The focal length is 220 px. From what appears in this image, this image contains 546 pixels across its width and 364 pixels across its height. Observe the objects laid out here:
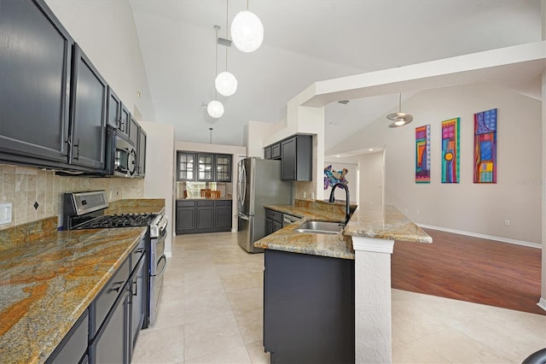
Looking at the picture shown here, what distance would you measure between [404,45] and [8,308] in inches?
209

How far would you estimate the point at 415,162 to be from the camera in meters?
6.79

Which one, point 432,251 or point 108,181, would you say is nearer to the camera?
point 108,181

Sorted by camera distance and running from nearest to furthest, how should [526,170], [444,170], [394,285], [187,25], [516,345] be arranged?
[516,345]
[394,285]
[187,25]
[526,170]
[444,170]

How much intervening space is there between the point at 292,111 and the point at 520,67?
2656 millimetres

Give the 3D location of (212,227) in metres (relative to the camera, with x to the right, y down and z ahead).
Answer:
(-1.63, 1.22, 5.94)

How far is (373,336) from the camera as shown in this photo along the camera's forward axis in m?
1.29

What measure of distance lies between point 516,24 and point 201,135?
22.6 feet

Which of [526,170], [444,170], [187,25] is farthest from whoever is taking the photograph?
[444,170]

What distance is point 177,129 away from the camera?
262 inches

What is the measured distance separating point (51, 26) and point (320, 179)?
3.27 meters

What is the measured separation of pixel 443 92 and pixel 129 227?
25.3 feet

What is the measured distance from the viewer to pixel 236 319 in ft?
6.83

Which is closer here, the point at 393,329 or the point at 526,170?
the point at 393,329

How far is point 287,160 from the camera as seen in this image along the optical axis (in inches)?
160

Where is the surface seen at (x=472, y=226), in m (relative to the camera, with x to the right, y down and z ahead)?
(4.88, 1.10, 5.46)

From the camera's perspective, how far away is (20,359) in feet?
1.58

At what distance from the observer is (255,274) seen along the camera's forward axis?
124 inches

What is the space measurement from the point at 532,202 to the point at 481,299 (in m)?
3.68

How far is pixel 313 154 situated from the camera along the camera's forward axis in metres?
3.79

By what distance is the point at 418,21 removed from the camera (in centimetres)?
328

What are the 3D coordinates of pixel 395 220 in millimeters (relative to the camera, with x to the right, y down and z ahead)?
(939, 291, 1709)

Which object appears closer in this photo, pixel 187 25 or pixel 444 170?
pixel 187 25
